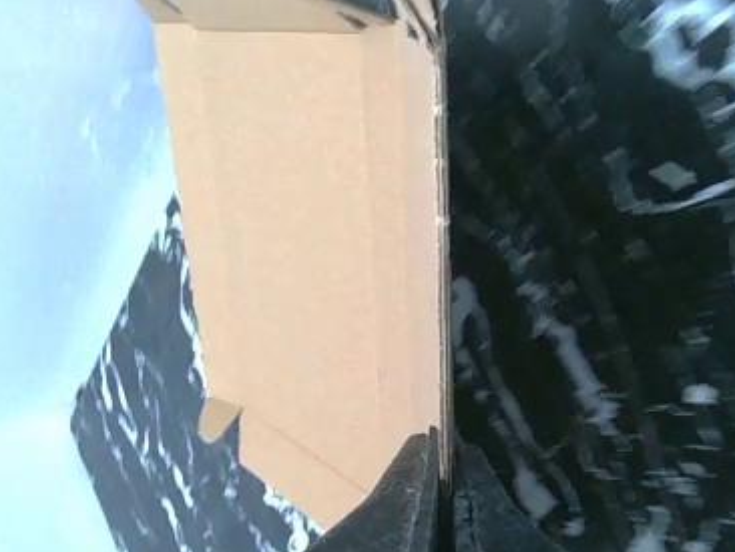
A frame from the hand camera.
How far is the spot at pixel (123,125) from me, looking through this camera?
0.444 m.
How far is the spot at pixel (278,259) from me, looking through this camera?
0.340 m.
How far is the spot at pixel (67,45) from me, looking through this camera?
0.387 m.
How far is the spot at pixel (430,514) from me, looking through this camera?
0.101 m.
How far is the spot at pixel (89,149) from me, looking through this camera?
0.449 m.
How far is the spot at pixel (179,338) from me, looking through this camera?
0.485 m.
